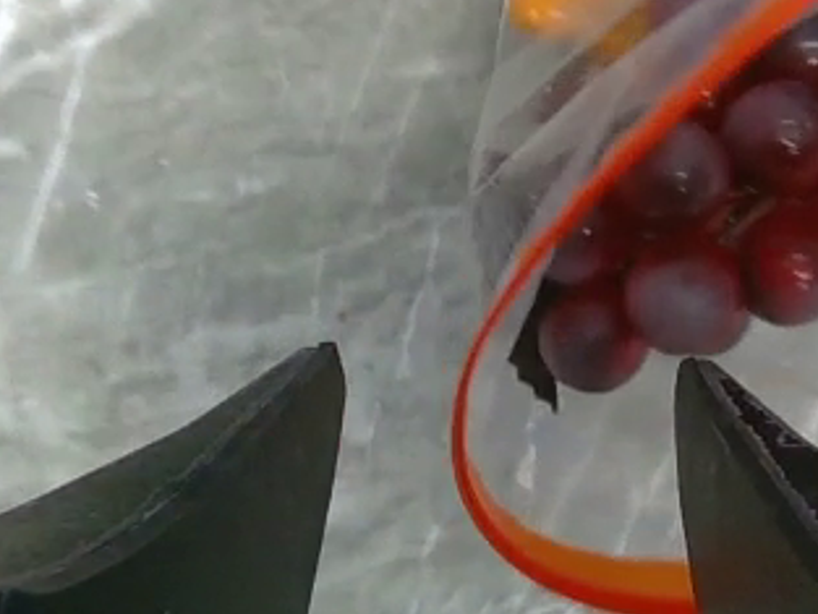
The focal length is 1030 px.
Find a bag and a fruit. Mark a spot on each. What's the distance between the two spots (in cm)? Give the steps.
Bag: at (798, 92), depth ≈ 17.5 cm
Fruit: at (589, 346), depth ≈ 17.8 cm
Gap in the image plane ≈ 5.6 cm
Depth gap = 17.8 - 17.5 = 0.3 cm
Total distance = √(gap in the image plane² + depth gap²) = √(5.6² + 0.3²) = 5.6 cm
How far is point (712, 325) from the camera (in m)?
0.17
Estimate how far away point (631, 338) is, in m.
0.18
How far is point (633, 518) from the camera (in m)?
0.34
